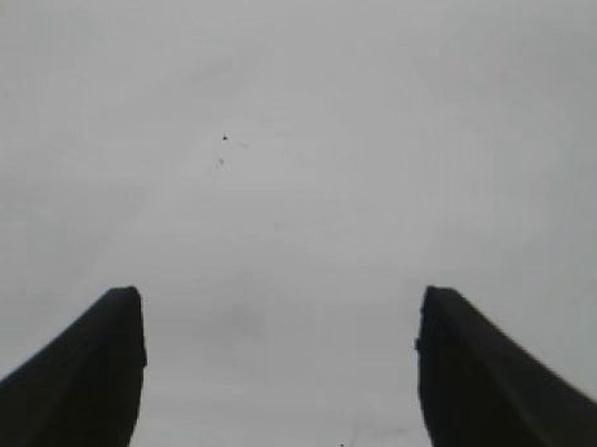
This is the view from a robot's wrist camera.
How far is the point at (570, 85) from where the picture was taken? Use a full sentence.
=> In this image, the depth of the point at (570, 85) is roughly 452 mm.
When you look at this picture and think about how far things are from the camera, which would you say is nearer, the point at (240, 421) or the point at (490, 379)? Use a full sentence.
=> From the camera's viewpoint, the closer of the point at (240, 421) and the point at (490, 379) is the point at (490, 379).
Find out if the point at (118, 244) is farther than 900 mm from the camera
Reply YES or NO.
=> NO.
dist the point at (240, 421) to the point at (74, 208)? Use a full sentence.
=> The actual distance between the point at (240, 421) and the point at (74, 208) is close to 162 mm.
Estimate the true distance between the point at (570, 85) and the point at (490, 379). Use a full sentence.
=> Taking depth into account, the point at (570, 85) and the point at (490, 379) are 409 mm apart.
